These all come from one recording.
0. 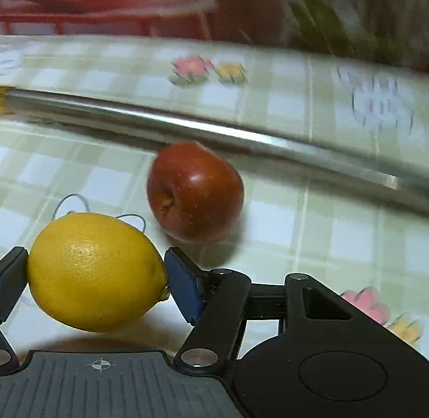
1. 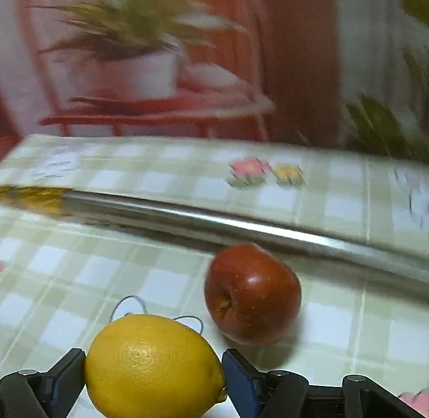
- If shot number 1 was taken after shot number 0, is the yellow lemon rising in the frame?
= no
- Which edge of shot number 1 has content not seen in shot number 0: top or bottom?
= top
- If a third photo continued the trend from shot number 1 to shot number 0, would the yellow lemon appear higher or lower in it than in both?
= higher
